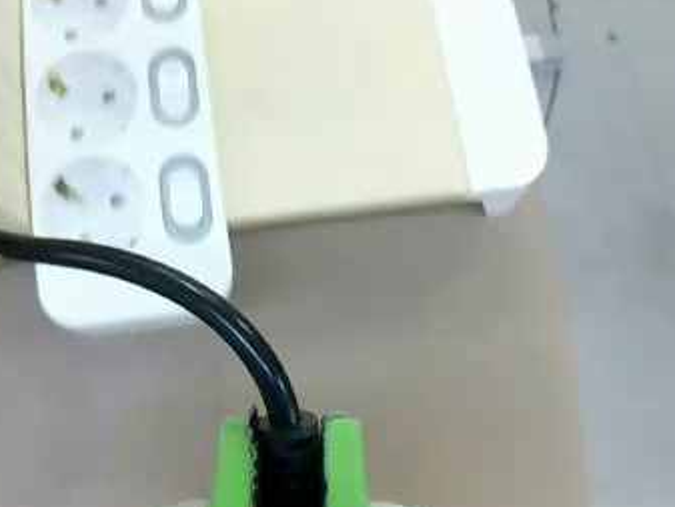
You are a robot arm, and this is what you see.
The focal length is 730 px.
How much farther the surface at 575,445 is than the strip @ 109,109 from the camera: 4 in.
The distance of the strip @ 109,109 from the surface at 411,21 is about 6 in.
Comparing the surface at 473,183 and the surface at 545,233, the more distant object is the surface at 545,233.
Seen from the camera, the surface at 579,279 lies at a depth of 53 in.
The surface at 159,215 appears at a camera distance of 10 in.
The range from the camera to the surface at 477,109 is 12 in.
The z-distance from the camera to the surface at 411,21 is 12 in.
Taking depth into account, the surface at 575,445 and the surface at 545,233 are 4 in apart.
